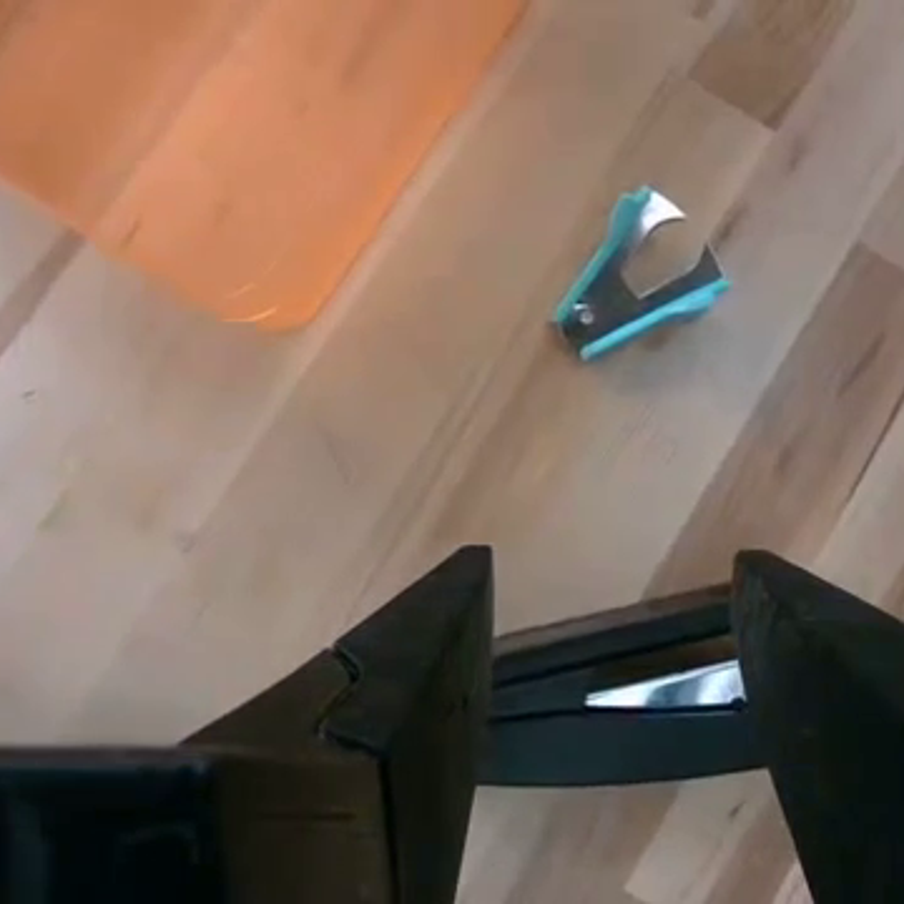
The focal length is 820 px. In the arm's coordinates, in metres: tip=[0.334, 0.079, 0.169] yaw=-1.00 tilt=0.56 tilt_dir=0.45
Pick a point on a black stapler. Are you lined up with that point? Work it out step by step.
Black stapler: pixel (611, 684)
Going straight down, the gripper lands at: (541, 621)
Gap right in the picture ≈ 0.020 m
Gap up in the picture ≈ -0.019 m
Picture right, in the arm's axes = (cos(yaw), sin(yaw)) = (cos(-1.00), sin(-1.00)) = (0.540, -0.841)
Picture up, in the arm's axes = (-sin(yaw), cos(yaw)) = (0.841, 0.540)
Move = gap right × picture right + gap up × picture up = 0.020 × (0.540, -0.841) + (-0.019) × (0.841, 0.540) = (-0.005, -0.027) m
New position = tip + move = (0.334, 0.079) + (-0.005, -0.027) = (0.329, 0.052) m
Length of the move = √((-0.005)² + (-0.027)²) = 0.027 m
Lined up (within 0.02 m)? 0.027 ≥ 0.02, so no
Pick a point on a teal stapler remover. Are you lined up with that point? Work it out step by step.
Teal stapler remover: pixel (631, 272)
Going straight down, the gripper lands at: (541, 621)
Gap right in the picture ≈ 0.031 m
Gap up in the picture ≈ 0.119 m
Picture right, in the arm's axes = (cos(yaw), sin(yaw)) = (cos(-1.00), sin(-1.00)) = (0.540, -0.841)
Picture up, in the arm's axes = (-sin(yaw), cos(yaw)) = (0.841, 0.540)
Move = gap right × picture right + gap up × picture up = 0.031 × (0.540, -0.841) + 0.119 × (0.841, 0.540) = (0.117, 0.038) m
New position = tip + move = (0.334, 0.079) + (0.117, 0.038) = (0.451, 0.117) m
Length of the move = √(0.117² + 0.038²) = 0.123 m
Lined up (within 0.02 m)? 0.123 ≥ 0.02, so no
